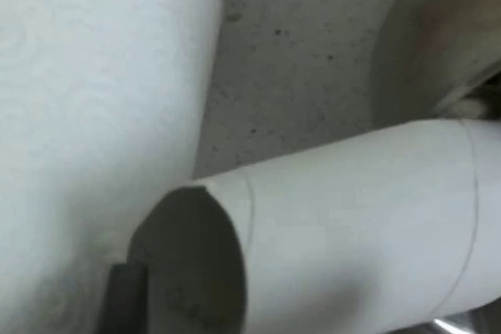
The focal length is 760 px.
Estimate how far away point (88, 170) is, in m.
0.172
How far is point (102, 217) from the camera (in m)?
0.171
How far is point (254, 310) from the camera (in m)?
0.149
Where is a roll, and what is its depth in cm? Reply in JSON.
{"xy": [360, 235], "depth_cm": 17.2}
